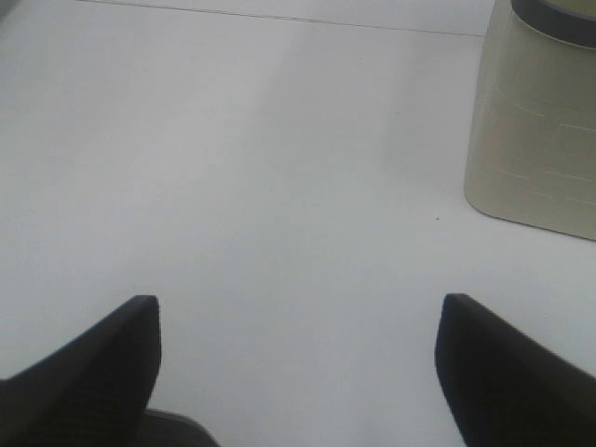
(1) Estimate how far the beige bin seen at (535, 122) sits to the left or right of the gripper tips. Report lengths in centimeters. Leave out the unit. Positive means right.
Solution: +19.2
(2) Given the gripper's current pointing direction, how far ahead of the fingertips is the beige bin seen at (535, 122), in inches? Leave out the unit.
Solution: 10.4
